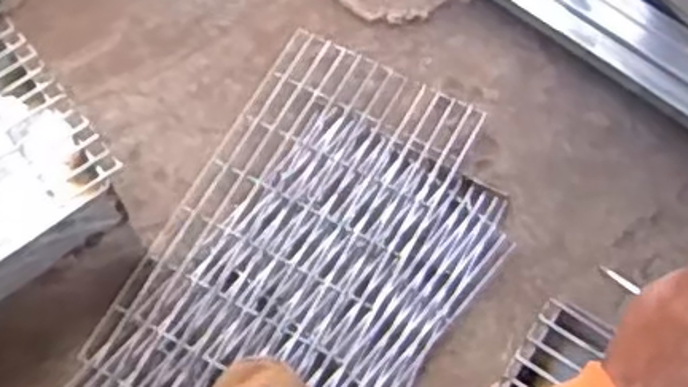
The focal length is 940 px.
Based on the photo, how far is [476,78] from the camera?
0.986m

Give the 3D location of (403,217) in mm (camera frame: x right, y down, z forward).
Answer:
(58, 23, 906)

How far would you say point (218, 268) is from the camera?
911 mm

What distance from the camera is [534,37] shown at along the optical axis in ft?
3.246

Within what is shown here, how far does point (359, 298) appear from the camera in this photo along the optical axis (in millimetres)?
887

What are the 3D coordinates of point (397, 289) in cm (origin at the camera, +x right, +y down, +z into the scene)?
(5.1, 8.9, 89.0)

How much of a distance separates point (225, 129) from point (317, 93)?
0.107 m

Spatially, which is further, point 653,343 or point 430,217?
point 430,217

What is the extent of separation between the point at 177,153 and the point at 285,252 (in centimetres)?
16.7

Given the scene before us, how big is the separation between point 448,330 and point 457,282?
0.151 ft

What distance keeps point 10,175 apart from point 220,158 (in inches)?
8.26

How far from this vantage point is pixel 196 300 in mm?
903

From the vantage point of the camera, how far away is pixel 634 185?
91.6 centimetres

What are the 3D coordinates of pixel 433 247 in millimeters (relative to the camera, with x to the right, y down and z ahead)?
(87, 52, 903)

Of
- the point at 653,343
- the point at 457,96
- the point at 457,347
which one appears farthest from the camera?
the point at 457,96

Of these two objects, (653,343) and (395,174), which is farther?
(395,174)

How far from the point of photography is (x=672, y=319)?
0.308 m

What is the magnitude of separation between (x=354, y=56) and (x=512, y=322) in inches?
12.30

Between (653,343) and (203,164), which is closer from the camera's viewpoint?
(653,343)

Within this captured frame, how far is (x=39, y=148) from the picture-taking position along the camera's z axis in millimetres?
818

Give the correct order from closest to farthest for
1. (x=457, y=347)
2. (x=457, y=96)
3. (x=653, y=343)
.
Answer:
(x=653, y=343), (x=457, y=347), (x=457, y=96)

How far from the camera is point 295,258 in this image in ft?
2.971

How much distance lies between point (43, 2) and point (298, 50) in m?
0.306
